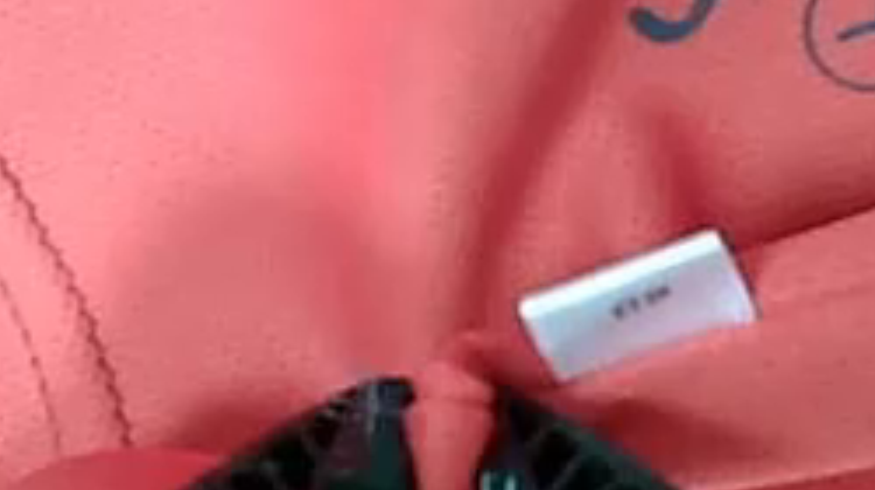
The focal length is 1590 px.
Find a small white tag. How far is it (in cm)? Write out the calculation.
Location: (635, 299)
Edge pixels: (534, 342), (740, 272)
Apparent size = √((740 − 534)² + (342 − 272)²) = 218 px
Real size ≈ 2.0 cm
Depth = focal length × real size ÷ apparent size = 1590 × 2.0 ÷ 218 = 14.6 cm
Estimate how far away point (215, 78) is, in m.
0.144
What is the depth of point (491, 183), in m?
0.144
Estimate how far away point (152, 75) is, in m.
0.143
